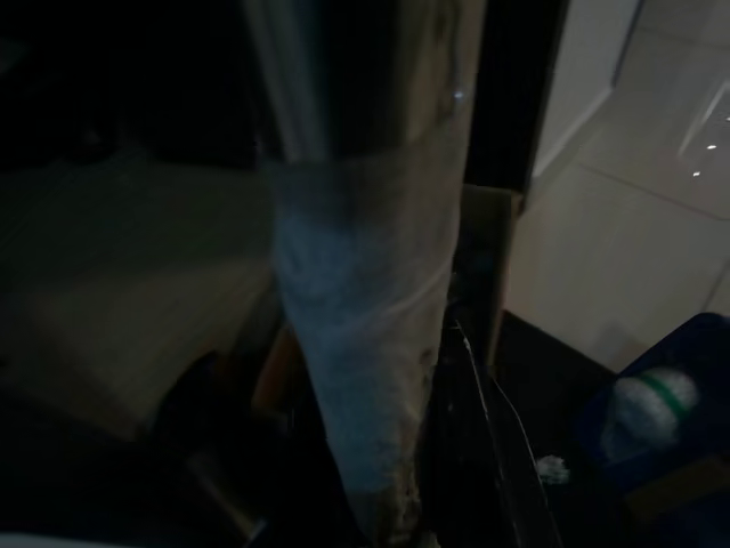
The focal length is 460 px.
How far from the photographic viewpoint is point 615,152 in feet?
2.96

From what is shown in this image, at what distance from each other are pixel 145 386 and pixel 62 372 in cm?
16.7

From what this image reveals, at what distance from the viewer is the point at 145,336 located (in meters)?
0.81

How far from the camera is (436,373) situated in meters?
0.07

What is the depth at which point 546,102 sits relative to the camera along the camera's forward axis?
672 millimetres

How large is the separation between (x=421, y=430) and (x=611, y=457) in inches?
24.80

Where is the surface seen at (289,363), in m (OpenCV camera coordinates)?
(-0.100, 0.110, 0.593)

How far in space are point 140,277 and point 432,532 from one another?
923 mm

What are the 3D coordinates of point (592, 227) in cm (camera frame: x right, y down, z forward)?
(41.1, -9.2, 82.9)

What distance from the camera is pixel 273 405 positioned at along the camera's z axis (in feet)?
1.86

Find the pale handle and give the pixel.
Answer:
(359, 378)

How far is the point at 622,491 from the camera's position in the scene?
569 mm

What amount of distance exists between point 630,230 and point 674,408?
0.39 m

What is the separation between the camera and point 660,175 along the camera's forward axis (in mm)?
864

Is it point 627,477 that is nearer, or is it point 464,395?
point 464,395

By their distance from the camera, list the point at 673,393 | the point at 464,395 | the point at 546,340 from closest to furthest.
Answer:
the point at 464,395 < the point at 673,393 < the point at 546,340

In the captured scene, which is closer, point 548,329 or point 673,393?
point 673,393

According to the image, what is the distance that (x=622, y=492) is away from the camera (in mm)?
569
